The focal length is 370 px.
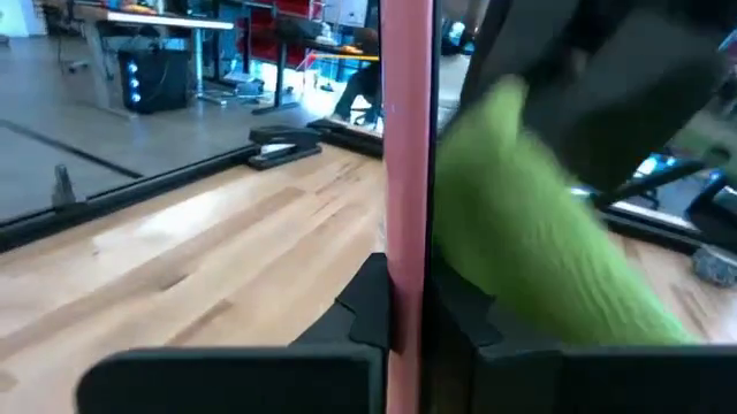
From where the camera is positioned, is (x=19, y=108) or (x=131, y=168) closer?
(x=131, y=168)

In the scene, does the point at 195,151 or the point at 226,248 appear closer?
the point at 226,248

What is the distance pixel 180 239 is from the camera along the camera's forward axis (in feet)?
1.251

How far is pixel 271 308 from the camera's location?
31.8cm

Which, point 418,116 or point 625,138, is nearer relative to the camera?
point 418,116

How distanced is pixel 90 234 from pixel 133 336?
0.507ft

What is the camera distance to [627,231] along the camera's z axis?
1.897ft

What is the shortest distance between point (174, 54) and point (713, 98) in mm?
3861

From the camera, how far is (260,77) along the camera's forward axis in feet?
13.603

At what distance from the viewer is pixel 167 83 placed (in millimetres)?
3272

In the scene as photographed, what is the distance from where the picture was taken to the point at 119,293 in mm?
303

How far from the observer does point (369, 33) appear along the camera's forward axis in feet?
11.331

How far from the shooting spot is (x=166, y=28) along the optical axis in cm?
320.4

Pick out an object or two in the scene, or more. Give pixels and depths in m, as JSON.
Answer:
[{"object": "thin pink upright slab", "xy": [405, 173], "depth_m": 0.076}, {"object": "green cloth", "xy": [530, 242], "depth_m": 0.088}]

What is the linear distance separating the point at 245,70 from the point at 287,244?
4.212 m

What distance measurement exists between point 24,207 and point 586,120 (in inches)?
91.77

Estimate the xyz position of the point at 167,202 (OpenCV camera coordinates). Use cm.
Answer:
(-24.0, -0.9, 43.8)

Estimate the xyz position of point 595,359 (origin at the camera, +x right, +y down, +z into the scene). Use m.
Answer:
(0.022, 0.014, 0.036)
